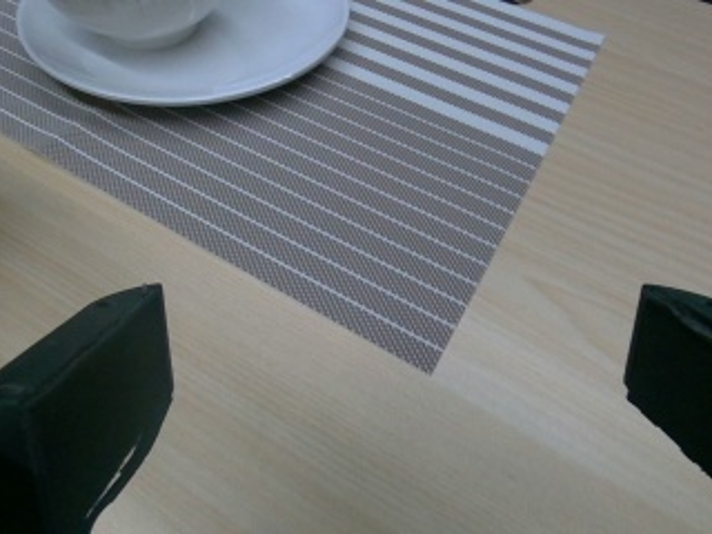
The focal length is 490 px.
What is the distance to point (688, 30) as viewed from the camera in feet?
1.202

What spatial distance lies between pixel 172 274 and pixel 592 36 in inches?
13.18

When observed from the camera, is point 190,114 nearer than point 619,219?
No

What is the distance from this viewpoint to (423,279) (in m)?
0.222

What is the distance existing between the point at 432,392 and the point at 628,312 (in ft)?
0.334

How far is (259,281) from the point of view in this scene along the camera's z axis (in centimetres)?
21.6

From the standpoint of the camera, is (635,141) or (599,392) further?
(635,141)

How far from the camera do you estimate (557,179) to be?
0.264m

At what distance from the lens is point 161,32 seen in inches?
10.70

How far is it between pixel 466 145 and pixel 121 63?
0.210 meters

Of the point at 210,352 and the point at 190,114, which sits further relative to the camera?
the point at 190,114

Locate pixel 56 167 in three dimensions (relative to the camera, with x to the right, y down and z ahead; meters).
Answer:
(-0.152, -0.050, 0.244)

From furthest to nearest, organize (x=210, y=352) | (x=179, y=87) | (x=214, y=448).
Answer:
(x=179, y=87), (x=210, y=352), (x=214, y=448)

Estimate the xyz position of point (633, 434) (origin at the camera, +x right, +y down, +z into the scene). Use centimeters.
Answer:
(10.9, 6.6, 18.9)

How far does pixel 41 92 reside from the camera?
0.902 feet

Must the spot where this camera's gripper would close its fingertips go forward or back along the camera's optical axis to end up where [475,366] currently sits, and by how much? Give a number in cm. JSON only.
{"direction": "forward", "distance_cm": 8.8}

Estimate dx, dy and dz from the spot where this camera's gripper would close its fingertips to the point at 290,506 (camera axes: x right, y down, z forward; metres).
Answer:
(-0.031, 0.076, 0.055)

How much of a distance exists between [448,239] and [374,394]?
8.7 cm

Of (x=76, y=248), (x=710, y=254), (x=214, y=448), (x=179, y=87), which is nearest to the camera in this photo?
(x=214, y=448)

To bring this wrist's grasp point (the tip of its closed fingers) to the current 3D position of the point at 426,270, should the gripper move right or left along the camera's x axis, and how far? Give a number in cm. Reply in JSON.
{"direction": "right", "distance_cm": 2.4}

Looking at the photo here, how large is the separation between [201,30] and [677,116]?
1.015ft

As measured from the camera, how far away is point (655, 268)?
23.6 centimetres

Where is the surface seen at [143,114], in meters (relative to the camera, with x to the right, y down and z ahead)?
(-0.119, -0.086, 0.270)

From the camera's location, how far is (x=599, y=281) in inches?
9.01

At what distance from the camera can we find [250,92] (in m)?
0.261

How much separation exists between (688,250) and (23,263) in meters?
0.317

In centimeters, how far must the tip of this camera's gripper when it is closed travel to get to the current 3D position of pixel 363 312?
9.9
